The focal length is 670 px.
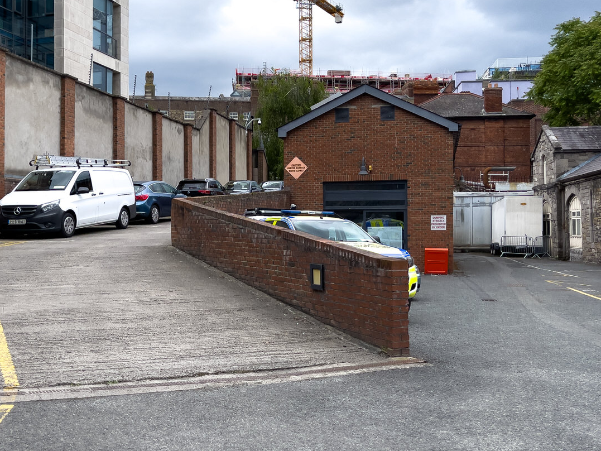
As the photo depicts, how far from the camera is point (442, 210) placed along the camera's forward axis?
23.6 meters

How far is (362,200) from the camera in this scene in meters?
24.3

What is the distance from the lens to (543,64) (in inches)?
1887

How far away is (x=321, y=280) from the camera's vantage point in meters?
9.10

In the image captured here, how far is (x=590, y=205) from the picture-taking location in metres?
30.8

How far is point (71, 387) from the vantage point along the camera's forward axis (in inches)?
245

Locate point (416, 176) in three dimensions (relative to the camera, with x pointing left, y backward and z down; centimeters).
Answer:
(-403, -2377, -171)

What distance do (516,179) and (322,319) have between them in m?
48.3

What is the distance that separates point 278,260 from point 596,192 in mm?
24224

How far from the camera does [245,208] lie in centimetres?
2171

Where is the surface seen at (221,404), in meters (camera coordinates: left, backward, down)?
(0.69, -5.85, 1.57)

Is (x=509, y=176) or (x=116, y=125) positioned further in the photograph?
(x=509, y=176)

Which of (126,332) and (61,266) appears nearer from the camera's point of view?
(126,332)

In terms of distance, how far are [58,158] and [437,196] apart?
1262cm

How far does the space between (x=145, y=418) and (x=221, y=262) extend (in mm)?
7039

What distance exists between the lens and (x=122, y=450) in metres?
4.61

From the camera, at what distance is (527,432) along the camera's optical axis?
5229 mm

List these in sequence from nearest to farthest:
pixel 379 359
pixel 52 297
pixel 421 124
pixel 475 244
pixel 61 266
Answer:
pixel 379 359 → pixel 52 297 → pixel 61 266 → pixel 421 124 → pixel 475 244

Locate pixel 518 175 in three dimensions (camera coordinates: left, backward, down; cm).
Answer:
(-1711, -5416, -391)

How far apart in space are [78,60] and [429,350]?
28421mm

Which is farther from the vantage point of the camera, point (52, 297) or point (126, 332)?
point (52, 297)

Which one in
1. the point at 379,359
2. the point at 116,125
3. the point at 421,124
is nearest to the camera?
the point at 379,359

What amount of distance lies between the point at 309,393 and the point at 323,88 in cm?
5841
